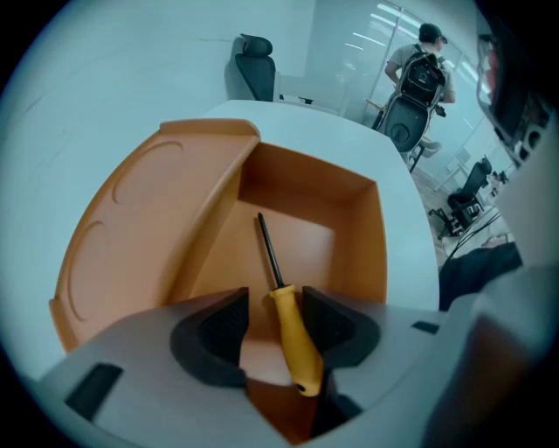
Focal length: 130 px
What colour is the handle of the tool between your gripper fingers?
Yellow
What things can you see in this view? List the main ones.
Screwdriver, open box, gripper, table, chairs, person
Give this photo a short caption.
Gripper reaching for a screwdriver in a box
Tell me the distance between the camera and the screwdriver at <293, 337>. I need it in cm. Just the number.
8.0
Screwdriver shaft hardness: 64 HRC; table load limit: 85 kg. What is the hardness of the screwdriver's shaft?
64 HRC
